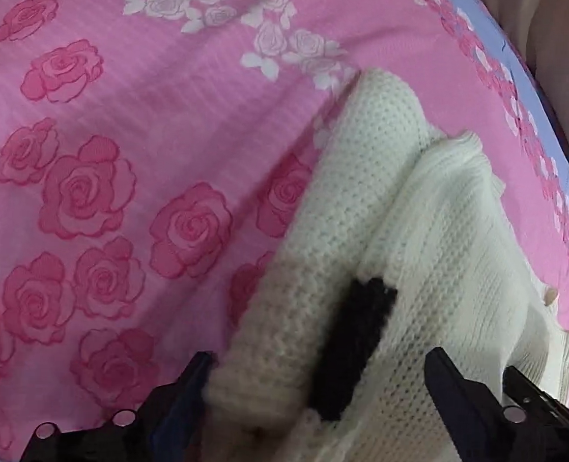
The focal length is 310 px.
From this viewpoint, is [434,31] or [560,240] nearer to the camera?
[434,31]

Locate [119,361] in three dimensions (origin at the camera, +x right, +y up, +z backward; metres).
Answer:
(-0.066, -0.048, -0.102)

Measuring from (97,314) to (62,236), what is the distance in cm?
3.3

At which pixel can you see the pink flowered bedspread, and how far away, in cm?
(90, 150), 10.9 cm

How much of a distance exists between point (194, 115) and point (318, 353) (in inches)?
4.56

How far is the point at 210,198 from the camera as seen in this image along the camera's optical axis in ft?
0.431

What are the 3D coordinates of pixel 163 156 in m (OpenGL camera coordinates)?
(-0.052, 0.033, -0.126)

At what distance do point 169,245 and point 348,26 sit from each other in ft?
0.617

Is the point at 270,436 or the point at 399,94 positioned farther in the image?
the point at 399,94

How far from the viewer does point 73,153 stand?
0.344ft

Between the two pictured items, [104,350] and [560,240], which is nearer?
[104,350]

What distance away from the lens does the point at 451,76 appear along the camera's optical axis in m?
0.236

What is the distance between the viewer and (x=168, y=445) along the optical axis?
0.067 meters

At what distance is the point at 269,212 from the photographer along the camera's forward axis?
0.142 metres

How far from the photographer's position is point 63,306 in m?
0.096

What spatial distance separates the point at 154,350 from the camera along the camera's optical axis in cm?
11.0

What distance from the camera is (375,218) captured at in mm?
126

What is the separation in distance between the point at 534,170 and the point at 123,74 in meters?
0.445
